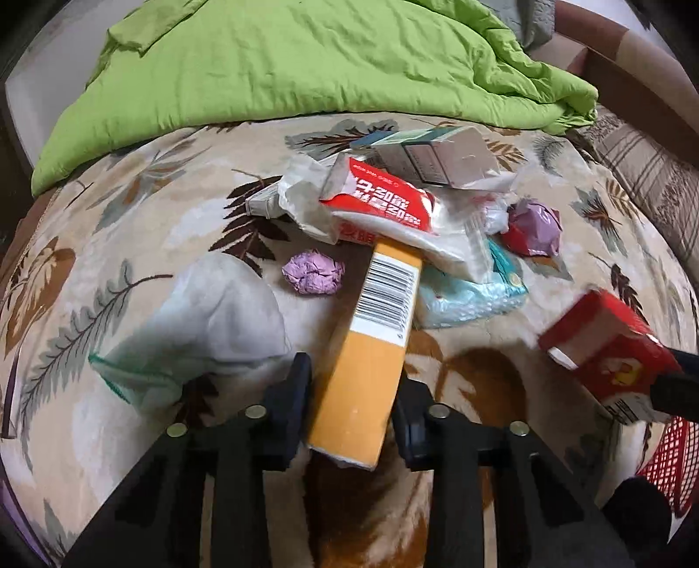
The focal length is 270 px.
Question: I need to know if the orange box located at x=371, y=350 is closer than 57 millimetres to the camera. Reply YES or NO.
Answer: NO

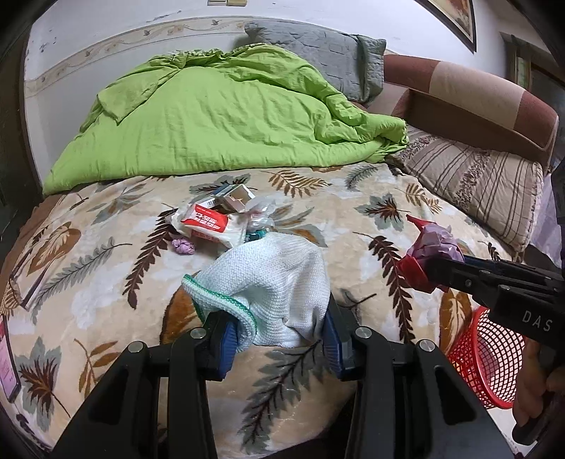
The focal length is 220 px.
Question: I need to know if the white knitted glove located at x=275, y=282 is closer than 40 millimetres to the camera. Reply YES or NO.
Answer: NO

